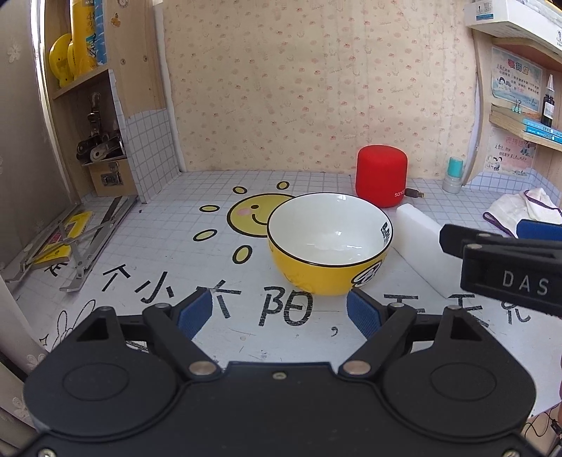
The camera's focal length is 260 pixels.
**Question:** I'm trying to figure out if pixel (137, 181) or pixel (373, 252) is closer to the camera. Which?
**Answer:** pixel (373, 252)

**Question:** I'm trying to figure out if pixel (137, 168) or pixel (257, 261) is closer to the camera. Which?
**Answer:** pixel (257, 261)

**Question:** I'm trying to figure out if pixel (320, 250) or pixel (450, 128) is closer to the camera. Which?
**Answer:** pixel (320, 250)

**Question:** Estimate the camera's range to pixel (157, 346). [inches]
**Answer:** 2.9

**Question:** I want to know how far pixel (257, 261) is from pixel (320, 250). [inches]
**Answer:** 2.8

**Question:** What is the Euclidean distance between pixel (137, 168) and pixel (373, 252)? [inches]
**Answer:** 15.4

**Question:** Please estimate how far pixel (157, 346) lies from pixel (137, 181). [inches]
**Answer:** 16.1

